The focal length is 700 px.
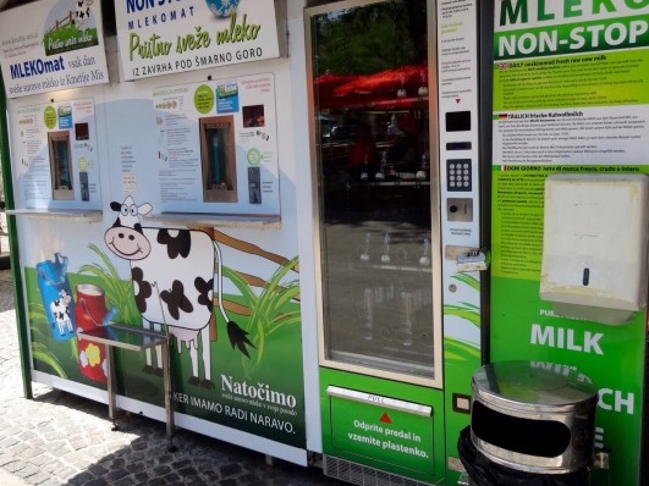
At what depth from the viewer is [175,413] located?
447 centimetres

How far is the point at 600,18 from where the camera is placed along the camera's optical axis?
2.80m

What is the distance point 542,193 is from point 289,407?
72.0 inches

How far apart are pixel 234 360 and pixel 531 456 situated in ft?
6.35

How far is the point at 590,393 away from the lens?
2.75m

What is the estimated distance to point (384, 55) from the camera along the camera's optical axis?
335cm

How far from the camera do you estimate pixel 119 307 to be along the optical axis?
4.67m

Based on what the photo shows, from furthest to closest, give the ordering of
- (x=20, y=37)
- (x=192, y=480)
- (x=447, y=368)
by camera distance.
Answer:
(x=20, y=37), (x=192, y=480), (x=447, y=368)

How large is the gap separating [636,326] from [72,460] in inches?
129

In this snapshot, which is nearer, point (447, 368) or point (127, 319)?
point (447, 368)

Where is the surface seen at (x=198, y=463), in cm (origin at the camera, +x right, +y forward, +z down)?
(-76, 416, 132)

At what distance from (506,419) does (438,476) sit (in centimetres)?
61

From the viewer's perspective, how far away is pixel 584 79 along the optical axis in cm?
287

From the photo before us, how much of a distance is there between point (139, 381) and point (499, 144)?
288cm

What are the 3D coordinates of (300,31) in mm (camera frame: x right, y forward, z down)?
(-125, 3517, -1075)

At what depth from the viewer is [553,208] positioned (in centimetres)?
291

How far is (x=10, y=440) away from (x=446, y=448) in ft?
9.68

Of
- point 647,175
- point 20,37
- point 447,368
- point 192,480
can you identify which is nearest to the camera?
point 647,175

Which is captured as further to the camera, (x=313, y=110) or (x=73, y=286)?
(x=73, y=286)

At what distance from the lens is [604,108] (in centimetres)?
285

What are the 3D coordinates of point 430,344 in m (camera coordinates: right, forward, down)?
(0.53, 3.53, 0.51)

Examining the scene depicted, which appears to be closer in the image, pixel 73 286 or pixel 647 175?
pixel 647 175

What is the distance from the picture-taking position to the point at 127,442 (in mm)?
4474
